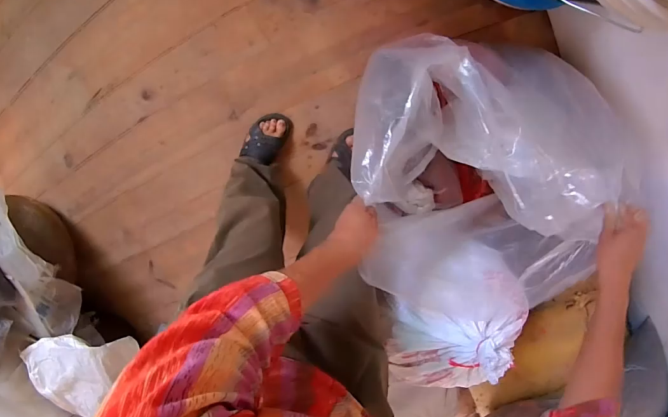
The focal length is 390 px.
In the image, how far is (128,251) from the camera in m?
1.31

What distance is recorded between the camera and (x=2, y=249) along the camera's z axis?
2.809 feet

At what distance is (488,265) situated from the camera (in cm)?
72.3

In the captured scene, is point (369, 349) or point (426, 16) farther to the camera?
point (426, 16)

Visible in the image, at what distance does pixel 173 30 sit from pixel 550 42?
1068mm

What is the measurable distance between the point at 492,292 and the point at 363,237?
0.33 meters

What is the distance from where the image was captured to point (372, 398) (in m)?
0.54

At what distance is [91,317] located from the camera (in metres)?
1.30

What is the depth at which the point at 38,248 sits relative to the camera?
39.33 inches

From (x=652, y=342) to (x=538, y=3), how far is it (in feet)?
3.38

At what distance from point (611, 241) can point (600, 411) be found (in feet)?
0.72

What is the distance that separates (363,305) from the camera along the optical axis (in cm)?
65.1

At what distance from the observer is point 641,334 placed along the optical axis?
89.2 cm

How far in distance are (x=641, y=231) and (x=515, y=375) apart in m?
0.68

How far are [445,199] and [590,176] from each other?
0.42 metres

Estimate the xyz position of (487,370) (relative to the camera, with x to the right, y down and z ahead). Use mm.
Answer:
(273, 294, 620)

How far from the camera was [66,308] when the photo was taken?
1039 mm

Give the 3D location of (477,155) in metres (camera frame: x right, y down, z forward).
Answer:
(0.246, -0.090, 0.633)

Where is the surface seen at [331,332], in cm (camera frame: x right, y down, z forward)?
(-0.4, 19.2, 58.5)
